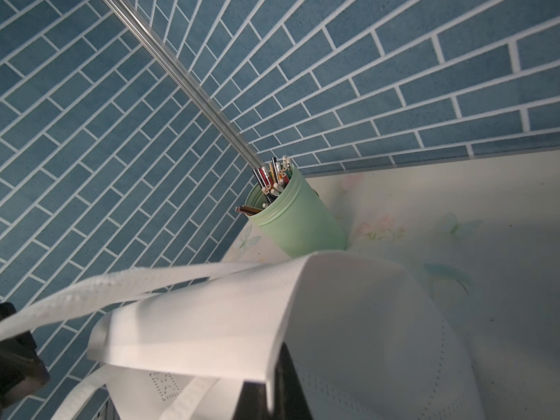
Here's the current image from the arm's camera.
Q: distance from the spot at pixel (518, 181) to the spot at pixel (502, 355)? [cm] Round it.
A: 20 centimeters
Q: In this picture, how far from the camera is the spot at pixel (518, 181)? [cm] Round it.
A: 31 centimeters
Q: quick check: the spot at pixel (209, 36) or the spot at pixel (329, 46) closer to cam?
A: The spot at pixel (329, 46)
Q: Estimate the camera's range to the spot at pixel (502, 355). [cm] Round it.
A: 22 centimeters
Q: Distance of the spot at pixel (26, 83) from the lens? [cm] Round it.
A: 49 centimeters
